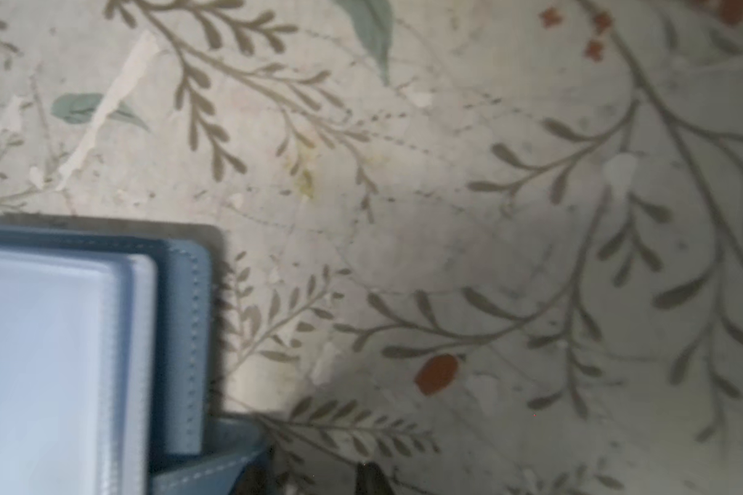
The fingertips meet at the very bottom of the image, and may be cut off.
the snap tab strap at <204, 483> horizontal side vs hand = left
